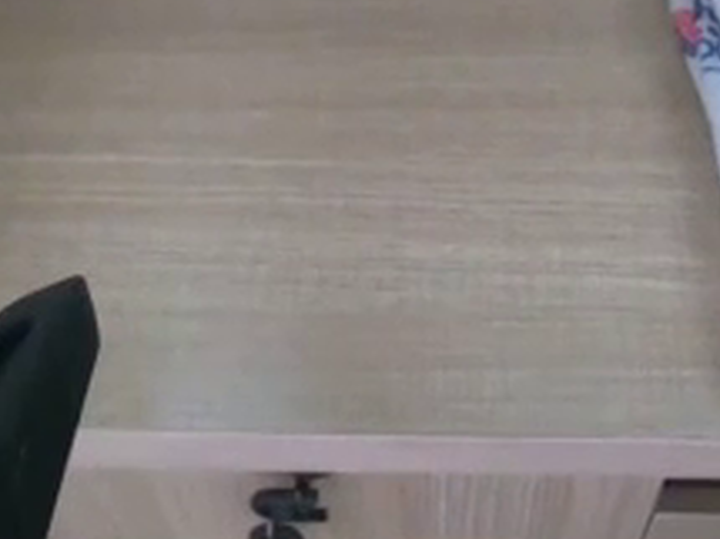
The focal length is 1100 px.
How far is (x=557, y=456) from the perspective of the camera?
0.38 m

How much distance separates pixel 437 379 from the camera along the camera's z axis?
1.278ft

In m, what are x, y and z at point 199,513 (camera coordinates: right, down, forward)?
(-0.067, 0.104, 0.459)

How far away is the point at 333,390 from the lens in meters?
0.39

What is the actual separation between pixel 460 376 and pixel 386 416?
0.03 meters

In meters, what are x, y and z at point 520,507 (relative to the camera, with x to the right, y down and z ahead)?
(0.067, 0.100, 0.449)

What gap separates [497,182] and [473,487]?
123 millimetres

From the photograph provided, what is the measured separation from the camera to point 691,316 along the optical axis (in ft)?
1.32

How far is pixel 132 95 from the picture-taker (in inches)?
19.00

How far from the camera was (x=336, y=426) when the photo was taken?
0.38m

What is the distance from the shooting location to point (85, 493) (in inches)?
17.99

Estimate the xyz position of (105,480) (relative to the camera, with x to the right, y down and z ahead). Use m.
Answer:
(-0.102, 0.086, 0.445)

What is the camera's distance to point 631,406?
1.244 ft

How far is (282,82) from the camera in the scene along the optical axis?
1.594 feet

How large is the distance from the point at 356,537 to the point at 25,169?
20.9 cm
